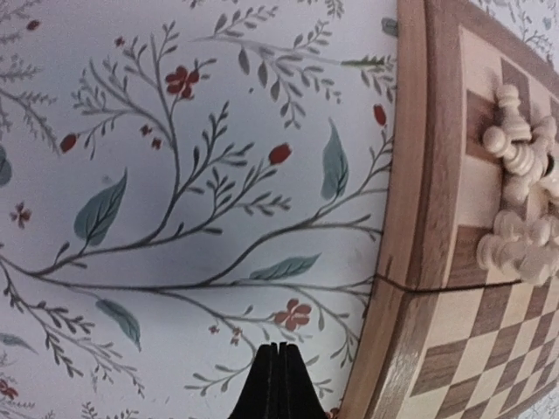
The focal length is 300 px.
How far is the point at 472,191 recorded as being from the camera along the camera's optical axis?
110 mm

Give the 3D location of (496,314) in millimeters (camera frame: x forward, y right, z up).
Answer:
(125, 120, -60)

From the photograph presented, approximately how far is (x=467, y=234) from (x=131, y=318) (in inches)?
5.81

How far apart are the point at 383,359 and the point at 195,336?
8.2cm

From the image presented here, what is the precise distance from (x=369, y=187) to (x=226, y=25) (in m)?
0.09

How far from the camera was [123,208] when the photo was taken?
104 mm

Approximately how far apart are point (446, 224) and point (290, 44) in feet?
0.32

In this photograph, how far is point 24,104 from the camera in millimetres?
89

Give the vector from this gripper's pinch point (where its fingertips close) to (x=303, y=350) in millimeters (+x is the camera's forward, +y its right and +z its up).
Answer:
(33, 12, -16)

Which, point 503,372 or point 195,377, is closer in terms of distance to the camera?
point 195,377

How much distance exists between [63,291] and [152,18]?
119mm

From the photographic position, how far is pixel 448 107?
104mm

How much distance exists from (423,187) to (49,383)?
19.5 centimetres

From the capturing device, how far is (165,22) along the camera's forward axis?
9.9cm

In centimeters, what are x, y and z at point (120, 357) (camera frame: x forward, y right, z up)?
(10.8, -6.9, -6.7)

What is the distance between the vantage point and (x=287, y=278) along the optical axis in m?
0.12

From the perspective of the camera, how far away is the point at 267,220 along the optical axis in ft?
0.39

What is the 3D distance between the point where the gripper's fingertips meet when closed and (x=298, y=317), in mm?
32

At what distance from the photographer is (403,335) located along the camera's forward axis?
4.32 inches

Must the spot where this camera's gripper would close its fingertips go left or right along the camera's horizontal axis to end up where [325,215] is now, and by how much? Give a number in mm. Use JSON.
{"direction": "right", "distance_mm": 20}

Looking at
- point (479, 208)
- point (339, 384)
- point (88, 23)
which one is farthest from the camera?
point (339, 384)

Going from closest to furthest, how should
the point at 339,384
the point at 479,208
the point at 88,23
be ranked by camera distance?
the point at 88,23
the point at 479,208
the point at 339,384

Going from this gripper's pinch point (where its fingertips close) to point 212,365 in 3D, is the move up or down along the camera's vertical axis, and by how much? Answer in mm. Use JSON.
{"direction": "down", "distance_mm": 19}

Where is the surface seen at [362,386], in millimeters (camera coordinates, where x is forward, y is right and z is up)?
(122, 41, -88)

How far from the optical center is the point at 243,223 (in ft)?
0.38

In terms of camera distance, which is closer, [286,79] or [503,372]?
[286,79]

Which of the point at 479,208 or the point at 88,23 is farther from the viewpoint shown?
the point at 479,208
